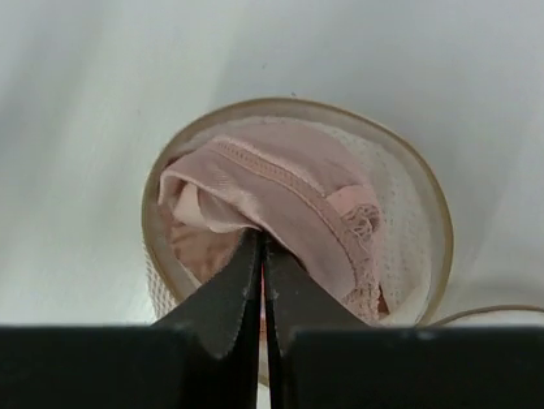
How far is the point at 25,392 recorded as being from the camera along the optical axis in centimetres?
3.2

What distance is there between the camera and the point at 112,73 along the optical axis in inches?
14.80

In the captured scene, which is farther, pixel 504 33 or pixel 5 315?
pixel 5 315

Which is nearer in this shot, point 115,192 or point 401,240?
point 401,240

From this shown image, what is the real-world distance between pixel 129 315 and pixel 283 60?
0.702 ft

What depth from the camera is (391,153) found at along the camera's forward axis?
1.103 feet

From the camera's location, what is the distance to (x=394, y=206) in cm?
33.3

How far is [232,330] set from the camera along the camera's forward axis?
7.8 centimetres

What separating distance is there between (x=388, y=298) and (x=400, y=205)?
0.197 ft

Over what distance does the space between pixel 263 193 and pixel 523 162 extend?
0.812 feet

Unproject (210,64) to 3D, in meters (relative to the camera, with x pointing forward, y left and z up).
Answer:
(0.361, 0.045, 0.101)

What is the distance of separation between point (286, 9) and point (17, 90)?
0.725ft

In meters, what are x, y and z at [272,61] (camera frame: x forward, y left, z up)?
(0.352, 0.000, 0.100)

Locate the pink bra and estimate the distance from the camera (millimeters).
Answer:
(283, 190), 139 millimeters

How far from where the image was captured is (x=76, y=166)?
382mm

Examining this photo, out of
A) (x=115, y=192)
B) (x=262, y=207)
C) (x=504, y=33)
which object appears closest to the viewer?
(x=262, y=207)

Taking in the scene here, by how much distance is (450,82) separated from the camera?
1.081 ft

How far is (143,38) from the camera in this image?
1.218ft
